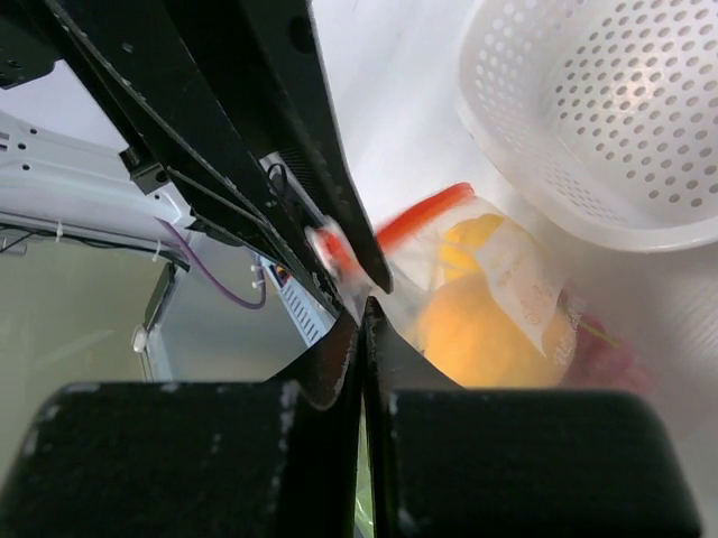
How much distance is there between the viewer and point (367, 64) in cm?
54.6

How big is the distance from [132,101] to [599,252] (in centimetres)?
29.3

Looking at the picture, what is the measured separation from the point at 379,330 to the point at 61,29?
5.21 inches

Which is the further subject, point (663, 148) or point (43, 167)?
point (43, 167)

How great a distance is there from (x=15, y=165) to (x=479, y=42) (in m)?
0.425

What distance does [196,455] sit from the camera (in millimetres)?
31

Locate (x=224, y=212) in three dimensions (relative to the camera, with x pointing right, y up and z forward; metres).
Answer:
(-0.054, 0.023, 0.170)

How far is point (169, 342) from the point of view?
33.18 inches

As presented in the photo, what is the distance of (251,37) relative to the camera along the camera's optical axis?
0.124m

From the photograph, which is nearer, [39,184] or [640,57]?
[640,57]

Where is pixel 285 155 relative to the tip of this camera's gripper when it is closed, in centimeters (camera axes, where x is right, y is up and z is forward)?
(-2.5, 5.6, -0.1)

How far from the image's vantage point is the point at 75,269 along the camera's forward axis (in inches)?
31.44

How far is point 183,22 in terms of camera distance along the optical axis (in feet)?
0.396

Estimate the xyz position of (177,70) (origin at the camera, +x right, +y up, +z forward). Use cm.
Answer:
(-5.0, 5.4, 11.6)

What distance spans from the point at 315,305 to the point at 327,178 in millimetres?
385

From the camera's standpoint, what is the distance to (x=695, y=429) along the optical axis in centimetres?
25.1

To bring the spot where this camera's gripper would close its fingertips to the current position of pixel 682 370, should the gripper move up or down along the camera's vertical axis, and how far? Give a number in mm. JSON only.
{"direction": "down", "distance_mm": 42}

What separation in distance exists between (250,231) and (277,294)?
43.1 centimetres

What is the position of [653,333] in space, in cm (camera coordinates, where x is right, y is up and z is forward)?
(18.2, -3.9, 27.3)

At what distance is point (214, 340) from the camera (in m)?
0.704

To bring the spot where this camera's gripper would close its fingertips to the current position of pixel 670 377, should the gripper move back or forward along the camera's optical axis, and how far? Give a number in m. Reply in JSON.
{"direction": "forward", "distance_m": 0.114}

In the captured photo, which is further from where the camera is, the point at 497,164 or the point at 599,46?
the point at 599,46

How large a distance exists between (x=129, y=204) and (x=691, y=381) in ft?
1.728

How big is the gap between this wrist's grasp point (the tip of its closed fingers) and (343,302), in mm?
12

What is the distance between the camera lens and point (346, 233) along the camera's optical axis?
0.159 m

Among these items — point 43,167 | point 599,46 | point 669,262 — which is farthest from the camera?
point 43,167

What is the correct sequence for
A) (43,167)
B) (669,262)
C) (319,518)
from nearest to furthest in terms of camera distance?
(319,518) < (669,262) < (43,167)
